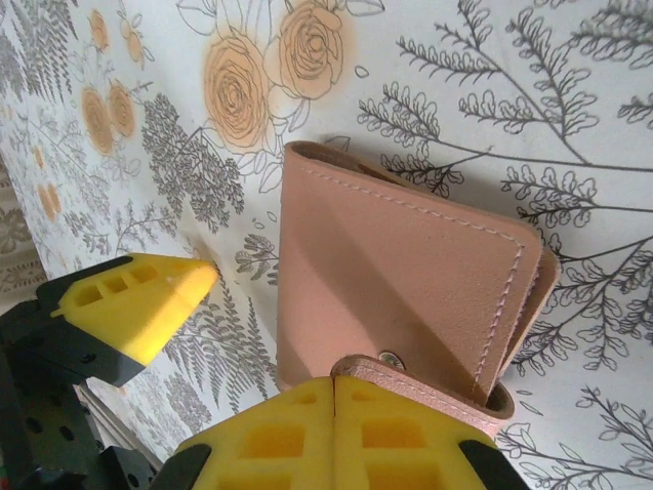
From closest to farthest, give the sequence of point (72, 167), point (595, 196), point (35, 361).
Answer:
point (595, 196)
point (35, 361)
point (72, 167)

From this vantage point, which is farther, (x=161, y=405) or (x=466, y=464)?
(x=161, y=405)

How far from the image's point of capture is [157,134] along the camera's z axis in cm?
19.7

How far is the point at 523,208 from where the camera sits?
0.293ft

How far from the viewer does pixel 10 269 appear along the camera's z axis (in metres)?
0.56

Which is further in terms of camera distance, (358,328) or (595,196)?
(358,328)

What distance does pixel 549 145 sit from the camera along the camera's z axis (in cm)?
8.2

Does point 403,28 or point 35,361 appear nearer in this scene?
point 403,28

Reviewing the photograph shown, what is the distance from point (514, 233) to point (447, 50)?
4.5 centimetres

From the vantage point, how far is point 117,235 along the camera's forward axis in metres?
0.28

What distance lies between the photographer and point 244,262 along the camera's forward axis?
178 millimetres

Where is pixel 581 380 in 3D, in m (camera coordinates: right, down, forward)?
(0.060, 0.032, 0.092)

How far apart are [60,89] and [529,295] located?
314 mm

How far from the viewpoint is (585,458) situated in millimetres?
97

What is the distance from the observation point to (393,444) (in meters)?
0.07

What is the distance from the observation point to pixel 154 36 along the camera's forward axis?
6.75 inches

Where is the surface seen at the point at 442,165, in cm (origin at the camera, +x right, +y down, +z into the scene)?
(2.9, -2.0, 10.0)

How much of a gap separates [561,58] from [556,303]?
52 millimetres

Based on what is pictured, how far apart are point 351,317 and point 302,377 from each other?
0.04 metres

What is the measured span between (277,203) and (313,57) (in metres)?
0.05

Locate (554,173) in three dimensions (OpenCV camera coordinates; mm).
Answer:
(48, -15, 83)

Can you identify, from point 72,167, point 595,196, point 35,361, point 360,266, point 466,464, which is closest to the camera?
point 466,464

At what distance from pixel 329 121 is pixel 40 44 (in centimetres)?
26.9
